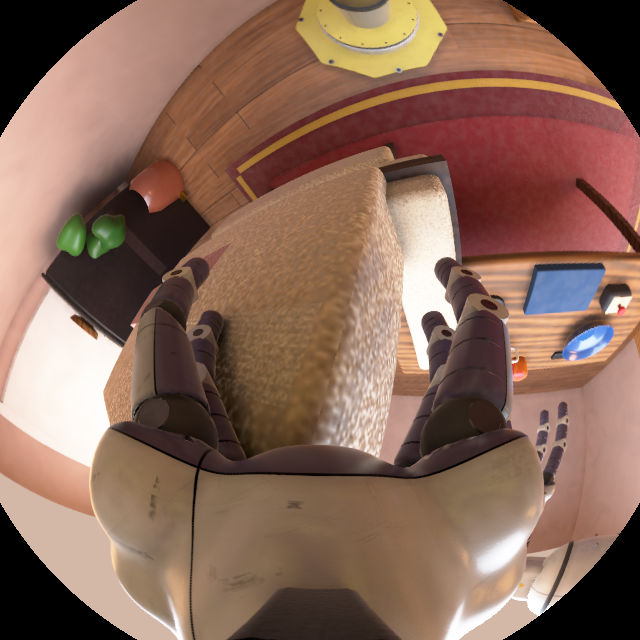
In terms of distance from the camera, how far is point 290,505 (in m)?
0.027

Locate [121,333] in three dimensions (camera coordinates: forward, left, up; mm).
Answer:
(947, 1180, -80)

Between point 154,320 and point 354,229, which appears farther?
point 354,229

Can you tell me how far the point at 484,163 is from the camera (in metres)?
0.639

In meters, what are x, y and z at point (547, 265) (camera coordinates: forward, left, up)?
(0.327, -0.559, 0.134)

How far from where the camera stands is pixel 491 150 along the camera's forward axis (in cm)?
57.0

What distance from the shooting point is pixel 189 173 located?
1.116 metres

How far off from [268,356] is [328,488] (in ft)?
0.439

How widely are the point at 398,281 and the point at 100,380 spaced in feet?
6.699

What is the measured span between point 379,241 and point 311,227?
85 mm

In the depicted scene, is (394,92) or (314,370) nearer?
(314,370)

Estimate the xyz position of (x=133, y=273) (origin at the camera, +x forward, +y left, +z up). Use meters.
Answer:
(1.018, 1.159, 0.289)

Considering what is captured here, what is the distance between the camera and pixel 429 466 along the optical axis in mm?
42

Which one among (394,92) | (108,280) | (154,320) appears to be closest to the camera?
(154,320)

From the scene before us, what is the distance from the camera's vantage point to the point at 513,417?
2.387 meters

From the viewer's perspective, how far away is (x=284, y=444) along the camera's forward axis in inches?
4.37

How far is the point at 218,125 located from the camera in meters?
0.813

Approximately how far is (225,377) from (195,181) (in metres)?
1.635

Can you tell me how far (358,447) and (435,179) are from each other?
15.54 inches

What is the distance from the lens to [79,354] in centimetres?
94.0

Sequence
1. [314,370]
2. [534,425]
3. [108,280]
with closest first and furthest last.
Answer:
[314,370] < [108,280] < [534,425]

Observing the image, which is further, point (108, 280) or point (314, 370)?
point (108, 280)

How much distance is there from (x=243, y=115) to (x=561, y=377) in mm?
4471
